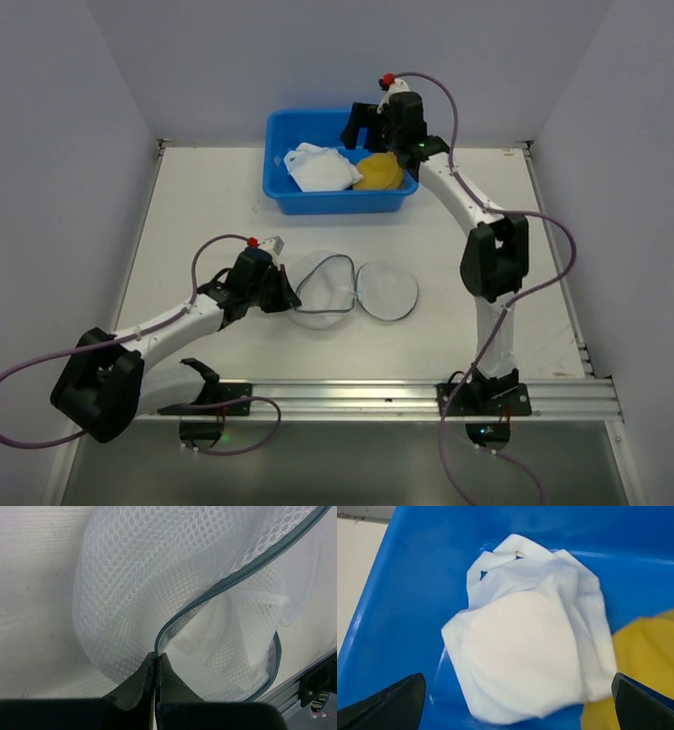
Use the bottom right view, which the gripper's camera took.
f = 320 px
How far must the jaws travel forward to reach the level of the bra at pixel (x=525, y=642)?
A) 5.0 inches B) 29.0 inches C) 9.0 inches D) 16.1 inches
A)
